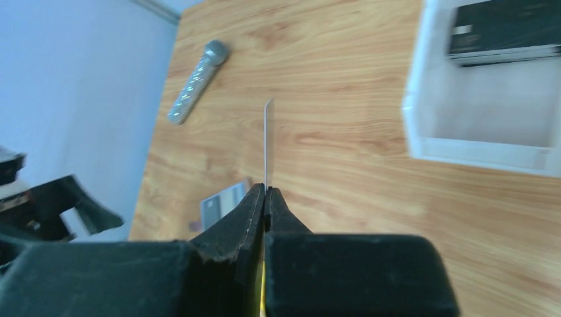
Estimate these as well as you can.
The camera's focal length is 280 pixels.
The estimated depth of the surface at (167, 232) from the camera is 68.1 cm.
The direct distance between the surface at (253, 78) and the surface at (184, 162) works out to 27.4 cm.
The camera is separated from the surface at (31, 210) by 39.8 cm.
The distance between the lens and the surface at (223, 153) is 58.7 cm.
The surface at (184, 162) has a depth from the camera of 68.5 cm.
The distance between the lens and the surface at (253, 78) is 56.3 cm.
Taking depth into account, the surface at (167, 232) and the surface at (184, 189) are 11.7 cm apart.
